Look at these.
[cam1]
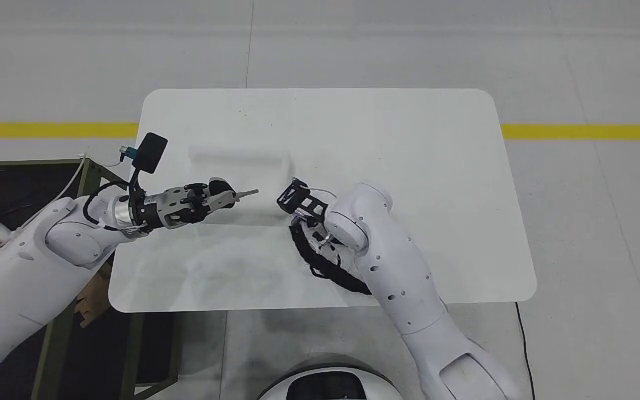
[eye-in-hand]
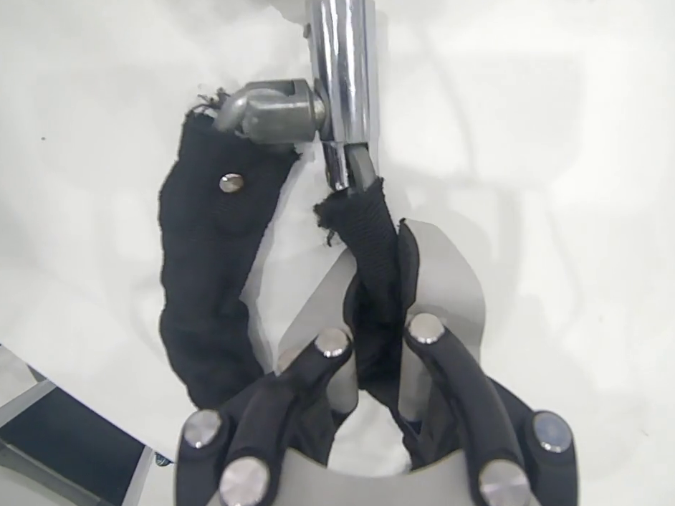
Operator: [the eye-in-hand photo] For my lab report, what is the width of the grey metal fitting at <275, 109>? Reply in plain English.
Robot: Somewhere near 1.6cm.
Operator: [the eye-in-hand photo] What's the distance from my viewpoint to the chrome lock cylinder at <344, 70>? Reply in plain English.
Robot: Its depth is about 8.6cm.
